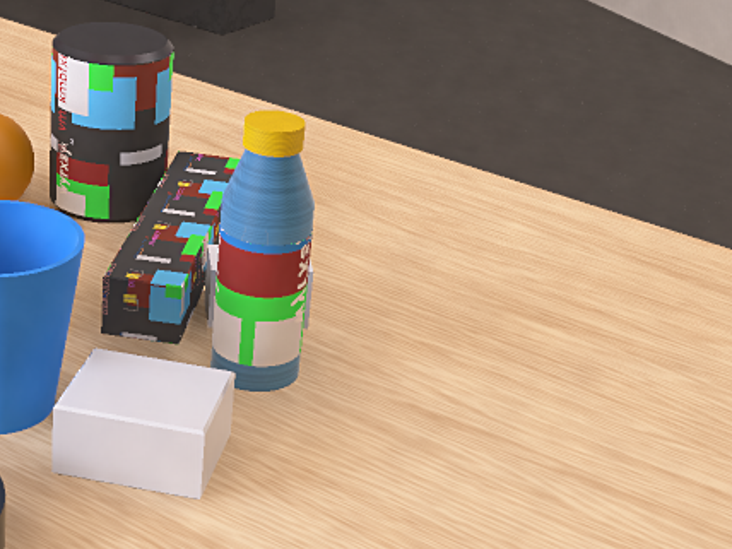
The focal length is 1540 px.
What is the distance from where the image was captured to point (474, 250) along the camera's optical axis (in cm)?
97.5

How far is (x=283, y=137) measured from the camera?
740 mm

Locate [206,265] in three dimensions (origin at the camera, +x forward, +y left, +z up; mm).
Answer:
(883, 92, 5)

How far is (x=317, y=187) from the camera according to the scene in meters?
1.041

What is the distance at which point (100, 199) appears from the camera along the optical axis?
0.943 meters

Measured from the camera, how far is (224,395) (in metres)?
0.718

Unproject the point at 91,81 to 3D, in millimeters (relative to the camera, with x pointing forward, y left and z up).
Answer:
(910, 164, 115)

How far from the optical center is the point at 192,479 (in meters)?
0.695

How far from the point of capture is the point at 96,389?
0.707 meters

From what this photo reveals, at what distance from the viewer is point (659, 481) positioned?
0.755 metres

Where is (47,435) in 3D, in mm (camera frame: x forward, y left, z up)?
(735, 153, -77)

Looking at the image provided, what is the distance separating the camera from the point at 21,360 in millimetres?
711
